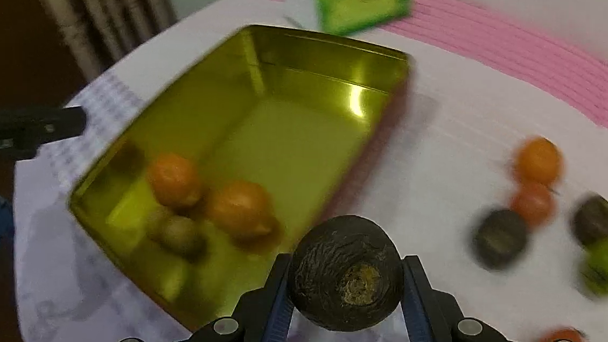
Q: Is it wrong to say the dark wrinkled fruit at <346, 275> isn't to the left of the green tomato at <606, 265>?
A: Yes
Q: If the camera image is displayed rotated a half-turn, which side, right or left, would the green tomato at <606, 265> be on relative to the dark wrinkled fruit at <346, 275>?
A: Left
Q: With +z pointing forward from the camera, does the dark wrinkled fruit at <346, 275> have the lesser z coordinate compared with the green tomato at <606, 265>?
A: Yes
